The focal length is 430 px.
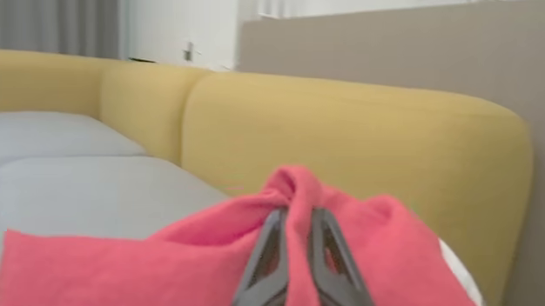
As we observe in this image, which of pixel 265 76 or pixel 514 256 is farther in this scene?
pixel 265 76

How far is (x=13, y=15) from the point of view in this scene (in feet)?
9.807

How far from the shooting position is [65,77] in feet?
7.956

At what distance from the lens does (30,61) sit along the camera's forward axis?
2.373 m

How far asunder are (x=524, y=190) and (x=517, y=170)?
0.063m

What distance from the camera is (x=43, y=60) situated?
241.1 centimetres

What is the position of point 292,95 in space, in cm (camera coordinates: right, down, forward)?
(5.0, -14.2, 107.3)

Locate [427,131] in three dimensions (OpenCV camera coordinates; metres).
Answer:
(0.266, -0.036, 0.722)

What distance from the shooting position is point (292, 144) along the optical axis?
3.323 ft

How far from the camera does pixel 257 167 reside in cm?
113.8

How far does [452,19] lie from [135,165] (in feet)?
3.150

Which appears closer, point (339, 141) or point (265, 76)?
point (339, 141)

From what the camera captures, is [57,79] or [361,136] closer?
[361,136]

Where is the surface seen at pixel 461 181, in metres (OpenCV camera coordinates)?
(0.314, 0.047, 0.687)

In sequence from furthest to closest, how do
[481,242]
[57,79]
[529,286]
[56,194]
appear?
1. [57,79]
2. [56,194]
3. [529,286]
4. [481,242]

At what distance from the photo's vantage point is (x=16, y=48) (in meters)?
3.017

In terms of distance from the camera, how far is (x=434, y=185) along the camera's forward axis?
693 mm

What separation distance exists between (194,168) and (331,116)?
703 mm

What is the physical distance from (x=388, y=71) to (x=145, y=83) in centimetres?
109.5

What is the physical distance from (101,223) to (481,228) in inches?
27.35

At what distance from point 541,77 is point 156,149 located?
134.2 centimetres

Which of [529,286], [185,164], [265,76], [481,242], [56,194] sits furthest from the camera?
[185,164]

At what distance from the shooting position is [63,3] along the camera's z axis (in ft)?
10.292
